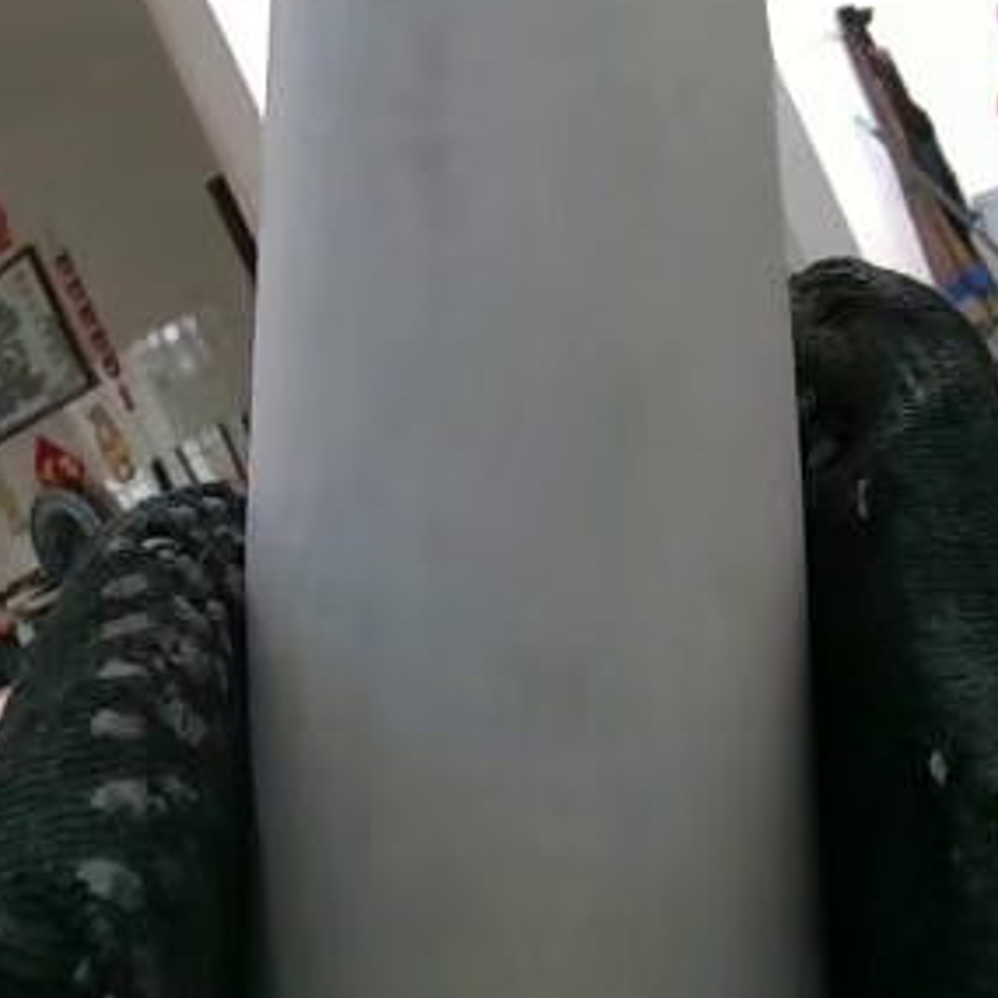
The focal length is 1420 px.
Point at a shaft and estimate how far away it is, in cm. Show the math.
Location: (534, 488)
Edges: (257, 459), (793, 445)
Size in pixels = √((793 - 257)² + (459 - 445)²) = 536 px
Real size ≈ 2.8 cm
Depth = focal length × real size / size in pixels = 1420 × 2.8 / 536 = 7.4 cm
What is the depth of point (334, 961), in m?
0.07
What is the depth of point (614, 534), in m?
0.07
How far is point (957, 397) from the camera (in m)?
0.07
